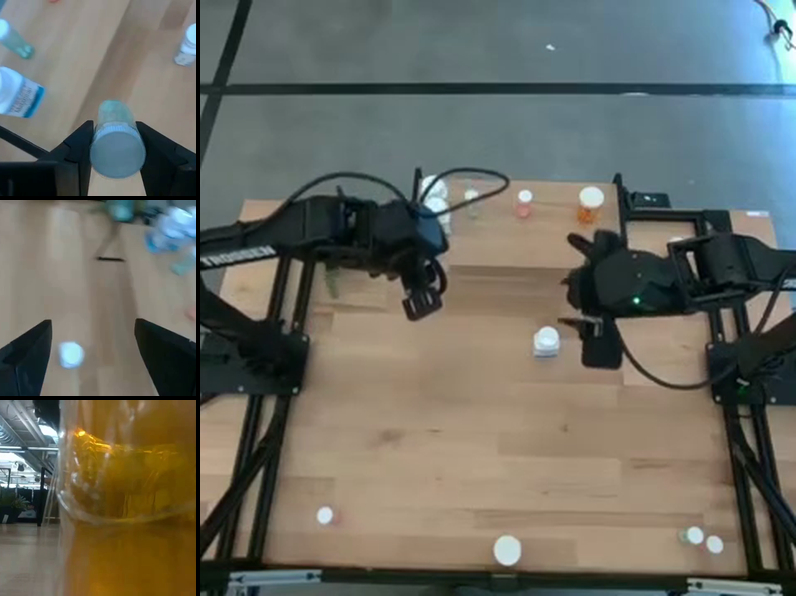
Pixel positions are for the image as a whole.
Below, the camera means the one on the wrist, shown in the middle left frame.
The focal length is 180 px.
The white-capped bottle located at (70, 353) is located 24cm from the end effector's fingertips.
